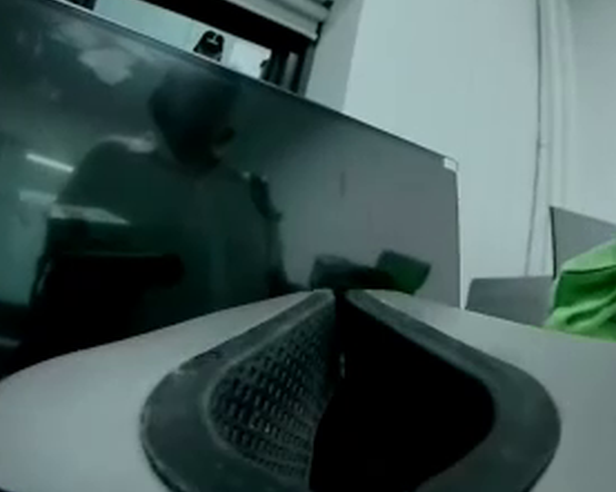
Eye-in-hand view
[request] Along the viewing direction, how far away is point x=505, y=270?
a: 122cm
b: 70cm
c: 40cm
[reply] a: 122cm
[request] Check whether the distance from the camera to point x=219, y=99 is below 9.4cm.
a: Yes
b: No
[reply] b: No
[request] Give me the depth of point x=597, y=30.
a: 54cm
b: 110cm
[reply] b: 110cm
[request] the depth at point x=383, y=21?
a: 154cm
b: 75cm
[reply] b: 75cm
[request] Let me know the depth of point x=523, y=92.
a: 197cm
b: 116cm
c: 568cm
d: 335cm
[reply] b: 116cm
[request] depth of point x=256, y=161
a: 14cm
b: 21cm
[reply] b: 21cm
[request] Work out how far point x=597, y=30 is from point x=510, y=52.
a: 46cm
b: 66cm
[reply] b: 66cm
